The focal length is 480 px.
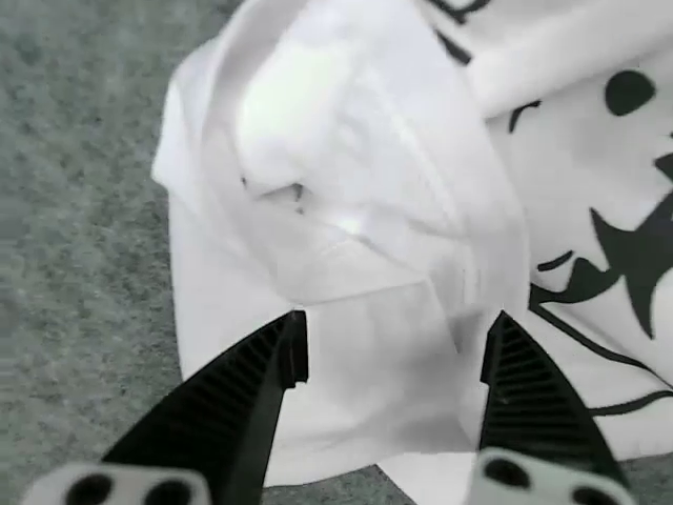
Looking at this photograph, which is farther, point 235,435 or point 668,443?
point 668,443

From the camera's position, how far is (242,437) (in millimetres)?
87

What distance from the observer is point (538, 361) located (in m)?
0.105

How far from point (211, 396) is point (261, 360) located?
1.6 cm

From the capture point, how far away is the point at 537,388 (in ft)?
0.313

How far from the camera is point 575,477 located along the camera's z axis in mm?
71

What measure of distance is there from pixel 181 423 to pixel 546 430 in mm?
65

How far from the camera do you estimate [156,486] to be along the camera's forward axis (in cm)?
7.0

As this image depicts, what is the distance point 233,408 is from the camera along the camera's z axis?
0.094 metres

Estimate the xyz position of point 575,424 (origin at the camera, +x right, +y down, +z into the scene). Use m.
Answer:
(0.045, 0.031, 0.085)

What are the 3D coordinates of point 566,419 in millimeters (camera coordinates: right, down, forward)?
(44, 31, 87)

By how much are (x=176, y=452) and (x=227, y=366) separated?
0.083 feet

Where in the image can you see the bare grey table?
(74,158)

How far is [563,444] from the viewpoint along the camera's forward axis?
0.265 ft

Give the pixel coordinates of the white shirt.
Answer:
(347, 158)

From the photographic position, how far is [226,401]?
3.77 inches
